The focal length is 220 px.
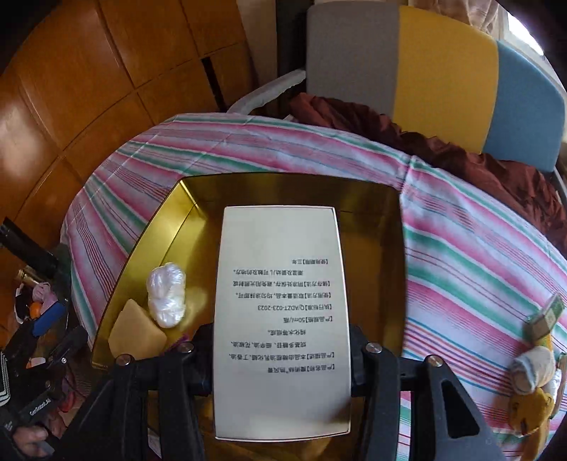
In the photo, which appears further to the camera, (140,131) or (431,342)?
(140,131)

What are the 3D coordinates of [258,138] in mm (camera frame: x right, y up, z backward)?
(-39, 204, -373)

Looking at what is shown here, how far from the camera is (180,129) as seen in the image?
498 millimetres

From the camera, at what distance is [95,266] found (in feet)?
0.95

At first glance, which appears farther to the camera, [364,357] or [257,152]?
[257,152]

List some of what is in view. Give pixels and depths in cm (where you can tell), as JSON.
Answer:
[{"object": "flat cream cardboard box", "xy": [281, 319], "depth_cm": 7.8}, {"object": "open gold rectangular tin", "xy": [159, 216], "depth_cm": 24.4}, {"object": "striped bedsheet", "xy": [478, 255]}]

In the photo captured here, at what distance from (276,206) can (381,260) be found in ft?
0.52

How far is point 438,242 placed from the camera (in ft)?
0.67

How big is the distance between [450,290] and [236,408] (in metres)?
0.23

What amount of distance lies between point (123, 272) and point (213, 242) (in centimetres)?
11.7

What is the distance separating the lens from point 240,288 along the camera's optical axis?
0.08 meters

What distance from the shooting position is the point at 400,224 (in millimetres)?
168

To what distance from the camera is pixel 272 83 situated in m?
0.62

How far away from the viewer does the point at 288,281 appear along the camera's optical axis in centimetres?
8.4

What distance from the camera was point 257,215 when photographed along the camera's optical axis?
9.5 centimetres

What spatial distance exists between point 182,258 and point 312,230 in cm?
21.4

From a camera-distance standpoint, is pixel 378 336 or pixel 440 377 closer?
pixel 440 377

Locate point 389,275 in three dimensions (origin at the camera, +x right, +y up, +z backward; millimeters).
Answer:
(104, -26, -185)
